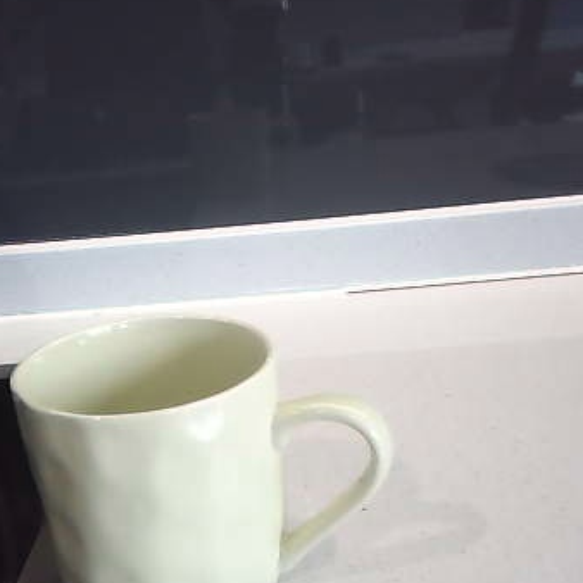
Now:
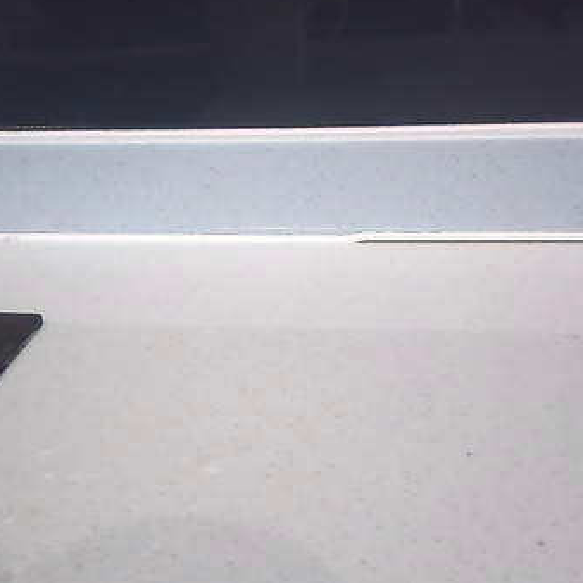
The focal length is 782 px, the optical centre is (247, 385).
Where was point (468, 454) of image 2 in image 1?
[447, 397]
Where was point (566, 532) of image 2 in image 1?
[506, 424]
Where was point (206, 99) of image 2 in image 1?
[232, 206]
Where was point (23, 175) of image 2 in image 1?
[108, 267]
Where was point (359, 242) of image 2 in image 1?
[346, 294]
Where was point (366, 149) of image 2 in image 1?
[346, 231]
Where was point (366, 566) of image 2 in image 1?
[404, 449]
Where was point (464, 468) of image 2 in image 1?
[446, 404]
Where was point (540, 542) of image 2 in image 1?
[494, 429]
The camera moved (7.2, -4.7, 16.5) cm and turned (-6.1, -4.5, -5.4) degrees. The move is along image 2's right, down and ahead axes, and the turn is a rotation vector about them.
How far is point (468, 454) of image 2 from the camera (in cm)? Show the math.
Match in image 1: (447, 397)
Lens distortion: small
With the camera's turn undone = (447, 397) rotated by (6.1, 4.5, 5.4) degrees = (516, 335)
Disparity in y = 335 - 454 = -119 px
Pixels from centre = 335 - 385 = -50 px
Depth = (focal length · move down - pixels from centre · move ahead) / disparity = (782 · (-4.7) - (-50) · 16.5) / (-119) = (-3675.4 - (-825)) / (-119) = -2850.4 / (-119) = 24.0 cm
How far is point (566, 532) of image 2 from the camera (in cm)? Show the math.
Match in image 1: (506, 424)
Lens distortion: small
With the camera's turn undone = (506, 424) rotated by (6.1, 4.5, 5.4) degrees = (575, 369)
Disparity in y = 369 - 532 = -163 px
Pixels from centre = 369 - 385 = -16 px
Depth = (focal length · move down - pixels from centre · move ahead) / disparity = (782 · (-4.7) - (-16) · 16.5) / (-163) = (-3675.4 - (-264)) / (-163) = -3411.4 / (-163) = 20.9 cm
